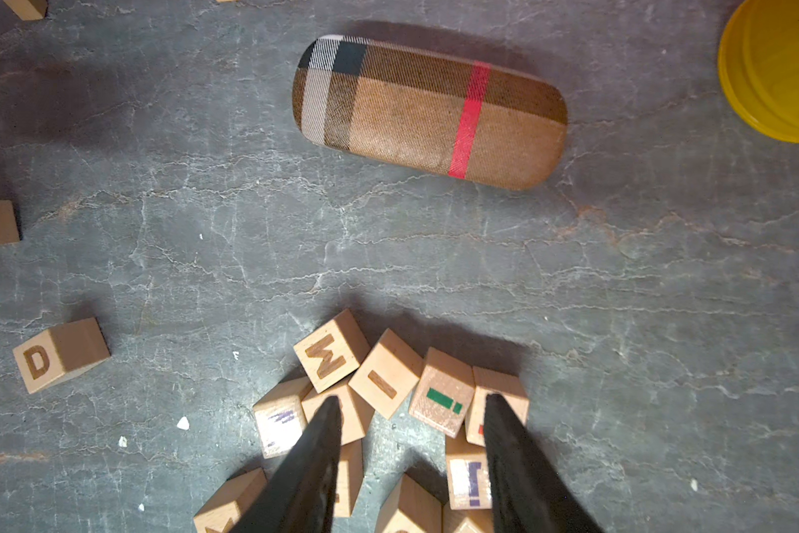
### How far in front of the end effector tip, along its axis, is the light-wood cube at x=68, y=349 (mm)? A rough figure will do.
100

### Relative to the gripper, how far over to the left or right is the light-wood cube at x=68, y=349 (mm)? A rough figure will do.
left: 227

